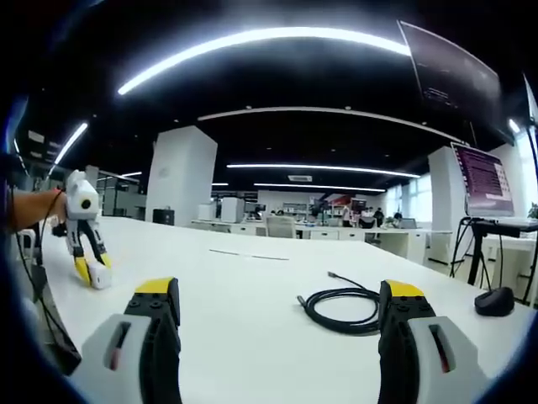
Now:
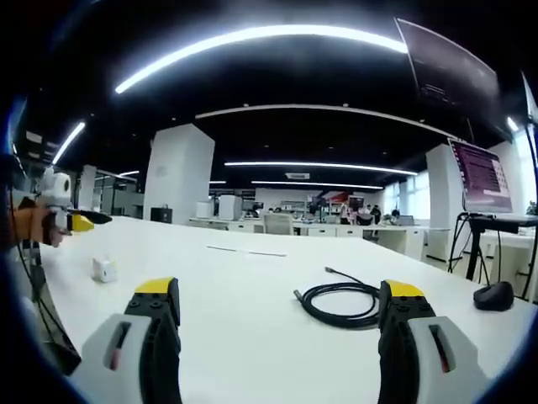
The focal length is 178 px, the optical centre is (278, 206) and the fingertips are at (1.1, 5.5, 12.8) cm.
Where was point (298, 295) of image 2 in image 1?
[302, 300]
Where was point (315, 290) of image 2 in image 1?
[318, 296]
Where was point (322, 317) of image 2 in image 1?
[324, 323]
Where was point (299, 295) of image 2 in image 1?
[303, 301]
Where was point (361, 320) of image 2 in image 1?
[363, 326]
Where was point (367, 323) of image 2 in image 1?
[370, 329]
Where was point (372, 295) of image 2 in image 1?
[374, 300]
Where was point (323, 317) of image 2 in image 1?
[325, 323]
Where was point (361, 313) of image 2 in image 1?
[364, 319]
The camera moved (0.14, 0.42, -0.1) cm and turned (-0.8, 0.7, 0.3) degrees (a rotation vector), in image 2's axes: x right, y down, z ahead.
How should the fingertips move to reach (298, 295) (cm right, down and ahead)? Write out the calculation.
In image 1: (302, 300)
Lens distortion: too large to triangulate
Estimated depth ≈ 25.3 cm
Right of the camera ≈ 3.3 cm
Down from the camera ≈ 14.0 cm
From the fingertips = (right, down, depth) − fingertips = (3.3, 14.0, 25.3) − (1.1, 5.5, 12.8) = (2.2, 8.5, 12.5) cm
Would the fingertips close on that exact spot? no
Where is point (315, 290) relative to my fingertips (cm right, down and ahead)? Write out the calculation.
In image 1: (318, 296)
Lens distortion: too large to triangulate
Estimated depth ≈ 27.7 cm
Right of the camera ≈ 6.5 cm
Down from the camera ≈ 14.6 cm
From the fingertips = (right, down, depth) − fingertips = (6.5, 14.6, 27.7) − (1.1, 5.5, 12.8) = (5.4, 9.1, 14.9) cm
Would the fingertips close on that exact spot? no
